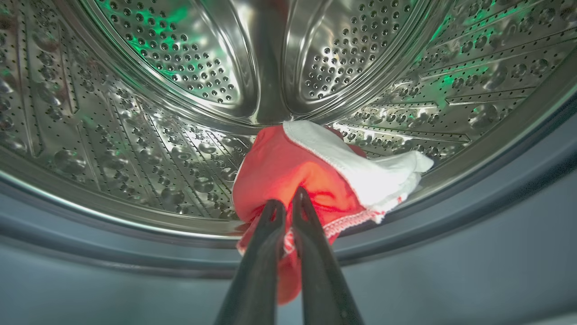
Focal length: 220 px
Taking the point at (60, 200) as the reference, the point at (123, 206) is farther away by 3cm.
Between the point at (67, 210) and the point at (126, 210), the one closer to the camera is the point at (67, 210).
The actual distance between the point at (126, 210) and the point at (67, 210) is close to 4cm.
Seen from the camera, the point at (108, 206) lies at a depth of 17cm.
Measured in 3D, the distance from the point at (76, 213) to the point at (108, 206) is 2cm.
